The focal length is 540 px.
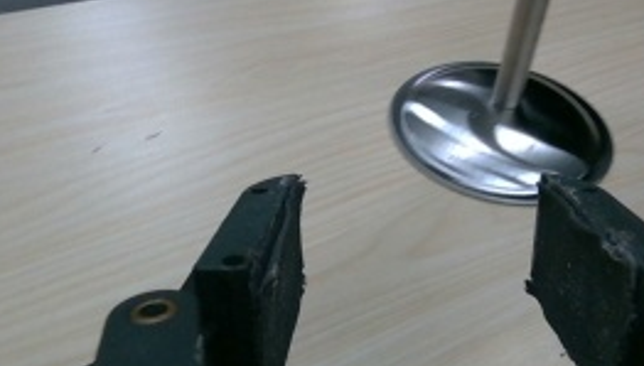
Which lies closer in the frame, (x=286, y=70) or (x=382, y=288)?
(x=382, y=288)

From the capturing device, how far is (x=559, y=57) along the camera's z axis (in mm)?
409

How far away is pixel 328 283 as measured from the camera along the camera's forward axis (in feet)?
0.853

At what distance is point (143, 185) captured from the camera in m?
0.307

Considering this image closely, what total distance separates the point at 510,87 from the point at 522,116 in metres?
0.029

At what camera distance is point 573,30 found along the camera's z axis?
0.439 meters

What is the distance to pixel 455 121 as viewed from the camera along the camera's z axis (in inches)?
13.15

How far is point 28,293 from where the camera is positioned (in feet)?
0.848

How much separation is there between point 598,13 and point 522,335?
359mm

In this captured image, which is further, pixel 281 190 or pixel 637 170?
pixel 637 170

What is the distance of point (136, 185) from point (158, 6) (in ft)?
0.707

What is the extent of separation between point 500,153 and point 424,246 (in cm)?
8.6

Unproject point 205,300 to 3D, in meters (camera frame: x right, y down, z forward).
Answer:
(-0.015, 0.016, 0.073)

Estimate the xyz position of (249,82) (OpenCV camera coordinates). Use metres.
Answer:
(-0.049, -0.070, 0.379)

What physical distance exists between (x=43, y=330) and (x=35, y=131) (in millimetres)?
145

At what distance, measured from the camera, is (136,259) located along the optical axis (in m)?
0.272

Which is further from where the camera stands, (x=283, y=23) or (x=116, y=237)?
(x=283, y=23)

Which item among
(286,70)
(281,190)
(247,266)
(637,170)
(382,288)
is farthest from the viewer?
(286,70)

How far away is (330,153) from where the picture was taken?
32.6 centimetres

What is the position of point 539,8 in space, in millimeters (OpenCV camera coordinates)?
(119, -95, 279)

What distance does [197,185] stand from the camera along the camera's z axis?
307mm

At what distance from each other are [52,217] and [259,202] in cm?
23.8

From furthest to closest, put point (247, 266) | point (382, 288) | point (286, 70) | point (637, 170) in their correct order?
point (286, 70)
point (637, 170)
point (382, 288)
point (247, 266)
